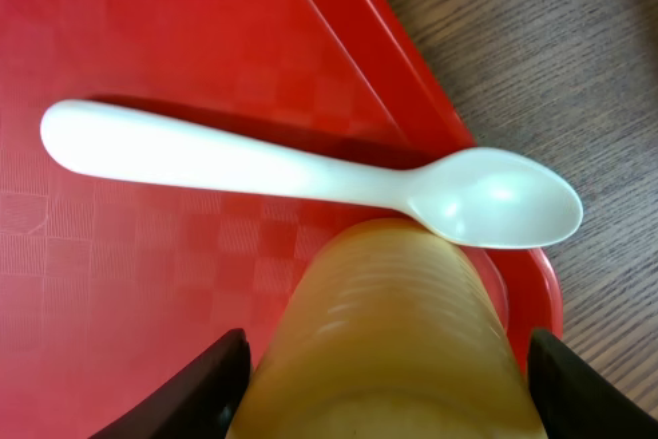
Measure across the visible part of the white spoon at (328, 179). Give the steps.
True size: about 17.4 cm
Edge pixels: (44, 146), (582, 209)
Size in the image = sqrt((582 - 44)^2 + (209 - 146)^2) = 542 px
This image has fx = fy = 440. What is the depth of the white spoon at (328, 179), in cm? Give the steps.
Distance = focal length * true size / size in the image = 440 * 17.4 / 542 = 14.1 cm
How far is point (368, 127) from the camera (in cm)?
14.7
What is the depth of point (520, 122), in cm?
16.1
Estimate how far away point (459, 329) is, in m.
0.093
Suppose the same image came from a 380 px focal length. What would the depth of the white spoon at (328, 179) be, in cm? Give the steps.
Distance = focal length * true size / size in the image = 380 * 17.4 / 542 = 12.2 cm
